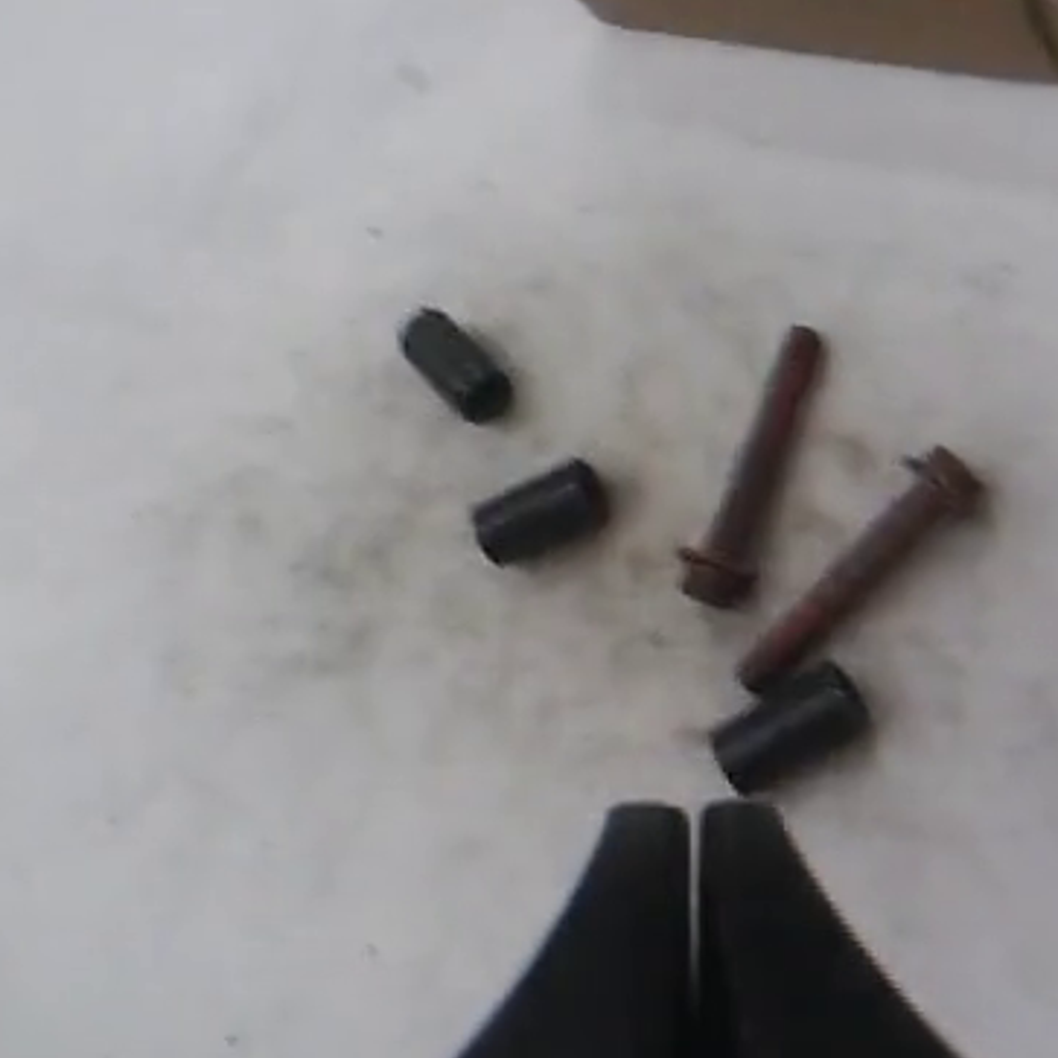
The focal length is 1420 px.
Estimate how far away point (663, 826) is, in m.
0.109
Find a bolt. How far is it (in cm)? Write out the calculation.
Position in the image: (945, 488)
Edge pixels: (744, 659), (965, 464)
Apparent size = √((965 − 744)² + (659 − 464)²) = 295 px
Actual size ≈ 7.3 cm
Distance from the camera = focal length × actual size / apparent size = 1420 × 7.3 / 295 = 35.1 cm
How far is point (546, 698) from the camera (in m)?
0.374
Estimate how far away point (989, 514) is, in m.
0.336
